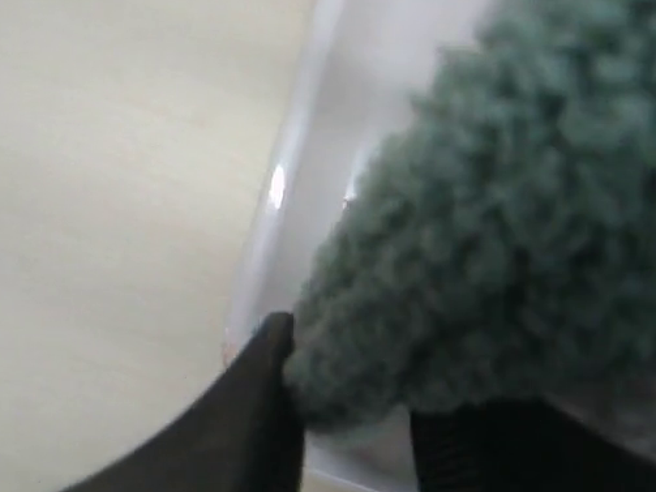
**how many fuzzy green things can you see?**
There's one fuzzy green thing.

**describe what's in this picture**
A blurry close-up of a fluffy grey-green item over a white tray on a pale surface, with dark gripper fingers at the bottom.

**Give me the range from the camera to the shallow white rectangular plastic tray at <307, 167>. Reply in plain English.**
Maybe 17.1 cm.

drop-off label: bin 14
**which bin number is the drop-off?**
bin 14

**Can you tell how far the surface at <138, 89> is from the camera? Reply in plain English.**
Its depth is about 17.9 cm.

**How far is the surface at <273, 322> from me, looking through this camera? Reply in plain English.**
It's roughly 11.2 cm from the lens.

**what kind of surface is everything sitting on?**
It's a pale, light wood-looking surface.

